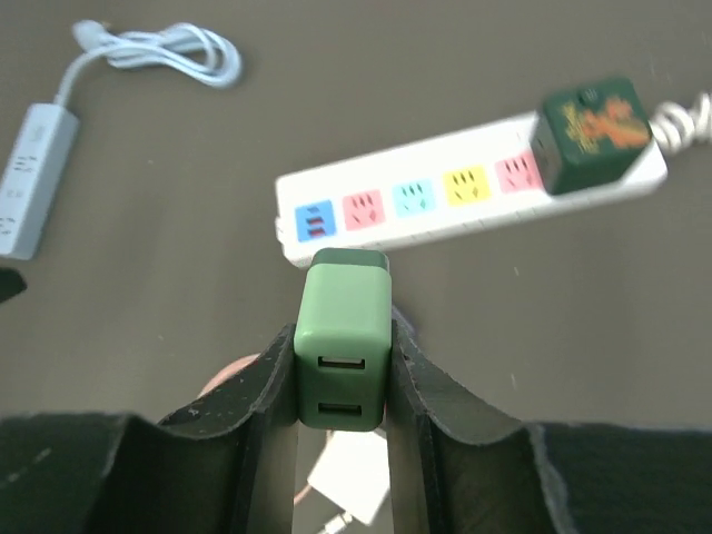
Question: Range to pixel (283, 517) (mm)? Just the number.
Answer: 85

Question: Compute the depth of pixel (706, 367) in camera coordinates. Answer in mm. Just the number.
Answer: 305

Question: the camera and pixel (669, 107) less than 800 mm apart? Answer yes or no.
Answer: yes

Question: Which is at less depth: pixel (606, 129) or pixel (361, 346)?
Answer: pixel (361, 346)

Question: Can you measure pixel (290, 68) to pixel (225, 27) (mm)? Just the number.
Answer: 108

